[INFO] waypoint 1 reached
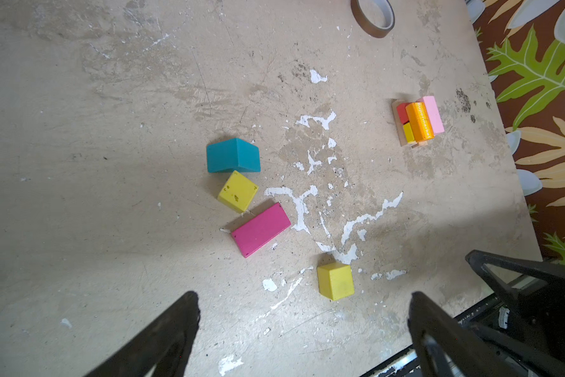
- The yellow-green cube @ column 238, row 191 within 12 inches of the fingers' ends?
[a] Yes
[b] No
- a
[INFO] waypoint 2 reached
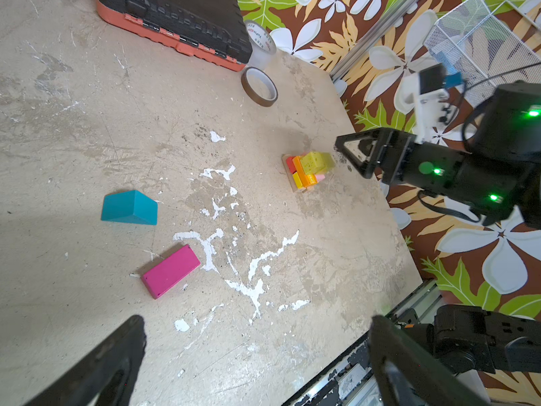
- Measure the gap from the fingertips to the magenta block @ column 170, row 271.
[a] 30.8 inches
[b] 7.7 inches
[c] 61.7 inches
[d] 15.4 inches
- b
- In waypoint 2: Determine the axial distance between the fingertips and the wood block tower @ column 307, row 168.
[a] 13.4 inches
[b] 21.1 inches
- a
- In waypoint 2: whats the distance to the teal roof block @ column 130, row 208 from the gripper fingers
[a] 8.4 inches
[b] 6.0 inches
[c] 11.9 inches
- a
